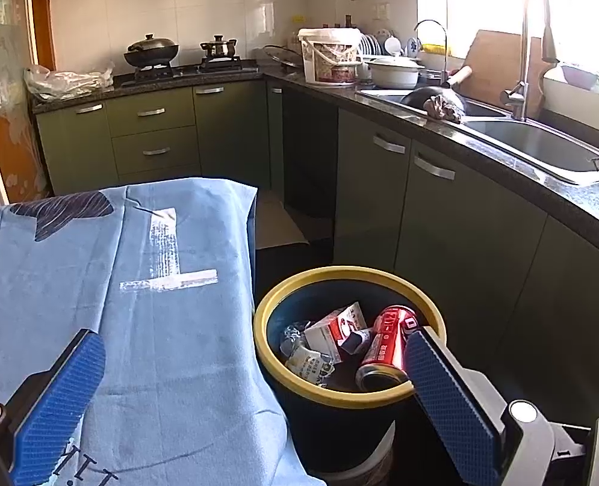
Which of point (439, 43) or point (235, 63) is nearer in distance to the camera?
point (439, 43)

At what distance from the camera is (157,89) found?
168.4 cm

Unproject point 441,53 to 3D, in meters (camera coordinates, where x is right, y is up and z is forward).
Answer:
(0.600, 0.751, 1.287)

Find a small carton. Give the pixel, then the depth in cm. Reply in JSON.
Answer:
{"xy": [335, 326], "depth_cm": 44.1}

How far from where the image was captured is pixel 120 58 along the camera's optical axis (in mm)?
1941

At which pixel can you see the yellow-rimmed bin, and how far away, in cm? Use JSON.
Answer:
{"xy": [271, 317], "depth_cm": 45.7}

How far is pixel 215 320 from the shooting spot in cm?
36.5

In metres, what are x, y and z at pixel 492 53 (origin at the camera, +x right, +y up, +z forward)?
(0.703, 0.648, 1.051)

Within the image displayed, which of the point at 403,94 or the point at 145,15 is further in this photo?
the point at 145,15

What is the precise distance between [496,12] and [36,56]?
7.501 ft

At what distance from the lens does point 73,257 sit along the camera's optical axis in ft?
1.474

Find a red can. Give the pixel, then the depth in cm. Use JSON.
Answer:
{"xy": [385, 341], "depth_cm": 40.2}

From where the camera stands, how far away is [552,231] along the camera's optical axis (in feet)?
1.593

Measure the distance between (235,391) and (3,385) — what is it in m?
0.233

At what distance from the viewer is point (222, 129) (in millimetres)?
1914

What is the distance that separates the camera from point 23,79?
4.525 ft

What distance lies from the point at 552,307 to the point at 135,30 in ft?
8.066

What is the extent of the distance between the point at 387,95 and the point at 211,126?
1.117 meters

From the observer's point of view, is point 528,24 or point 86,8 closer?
point 528,24

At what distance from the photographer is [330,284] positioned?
52.2 centimetres
